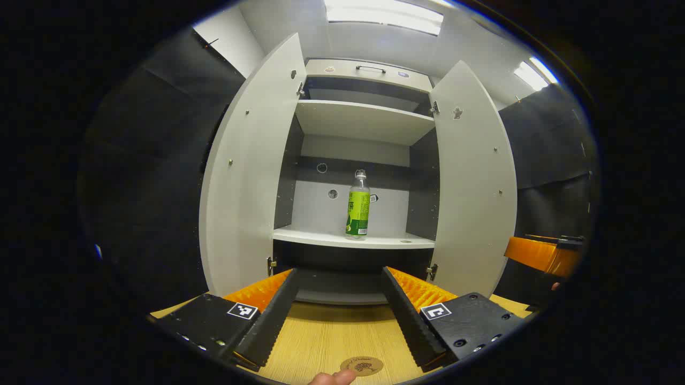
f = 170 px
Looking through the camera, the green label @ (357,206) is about 45cm away.
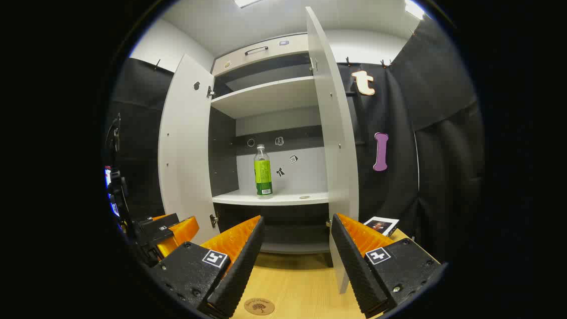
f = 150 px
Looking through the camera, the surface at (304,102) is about 68cm away.
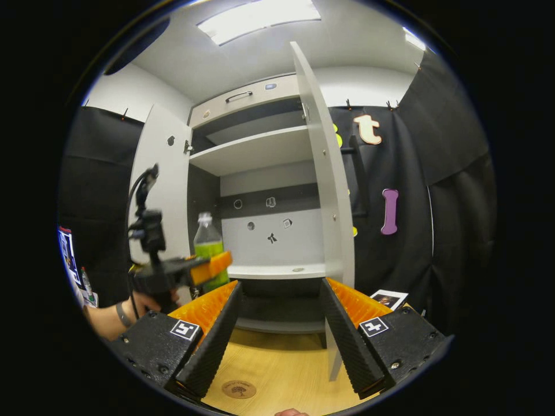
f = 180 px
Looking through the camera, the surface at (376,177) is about 85cm away.
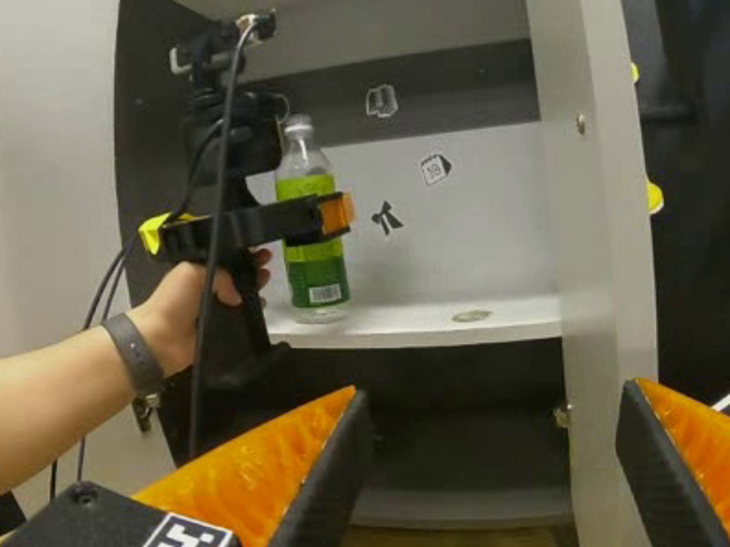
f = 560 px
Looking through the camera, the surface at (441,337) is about 46cm away.
